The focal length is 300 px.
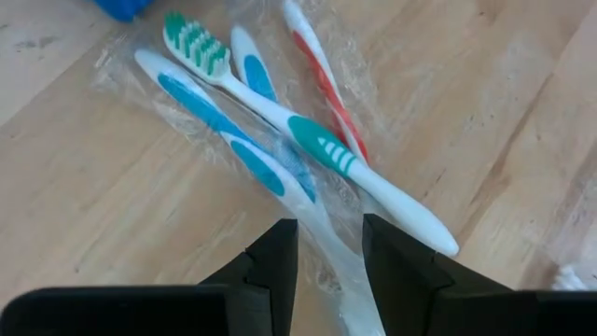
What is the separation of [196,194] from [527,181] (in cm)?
17.5

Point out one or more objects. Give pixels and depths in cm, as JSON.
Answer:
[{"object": "wrapped toothbrushes", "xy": [279, 121], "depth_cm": 12.8}]

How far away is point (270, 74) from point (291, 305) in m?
0.101

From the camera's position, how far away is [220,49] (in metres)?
0.126

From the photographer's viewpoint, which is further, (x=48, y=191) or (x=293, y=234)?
(x=48, y=191)

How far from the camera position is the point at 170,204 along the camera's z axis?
0.127 metres

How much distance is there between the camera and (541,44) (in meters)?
0.181

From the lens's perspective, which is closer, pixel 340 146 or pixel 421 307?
pixel 421 307

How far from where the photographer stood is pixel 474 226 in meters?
0.156

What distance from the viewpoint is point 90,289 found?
3.6cm

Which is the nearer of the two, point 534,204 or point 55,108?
point 55,108

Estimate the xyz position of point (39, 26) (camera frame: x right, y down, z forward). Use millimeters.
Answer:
(-109, -60, 124)

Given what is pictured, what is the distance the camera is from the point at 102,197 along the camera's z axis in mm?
122

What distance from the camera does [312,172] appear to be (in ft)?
0.451

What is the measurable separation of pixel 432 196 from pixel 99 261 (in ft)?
0.501

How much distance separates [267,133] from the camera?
0.434 feet

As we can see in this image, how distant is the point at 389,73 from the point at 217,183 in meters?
0.102

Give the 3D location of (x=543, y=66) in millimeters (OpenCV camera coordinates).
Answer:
(145, -62, 179)
